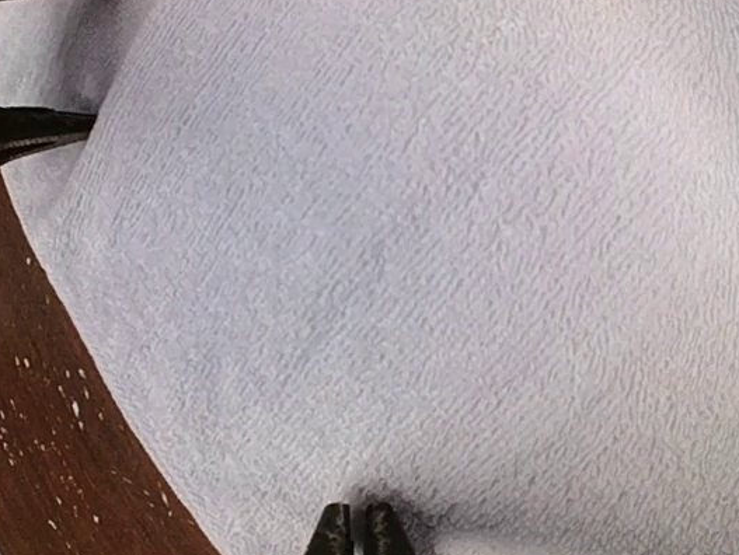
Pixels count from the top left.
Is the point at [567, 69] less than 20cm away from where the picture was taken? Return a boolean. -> true
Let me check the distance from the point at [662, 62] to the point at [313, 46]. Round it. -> ~7cm
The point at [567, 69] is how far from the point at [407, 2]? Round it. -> ~3cm
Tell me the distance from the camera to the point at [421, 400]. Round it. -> ~9cm
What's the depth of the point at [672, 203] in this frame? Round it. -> ~7cm
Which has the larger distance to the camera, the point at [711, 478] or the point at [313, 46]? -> the point at [313, 46]
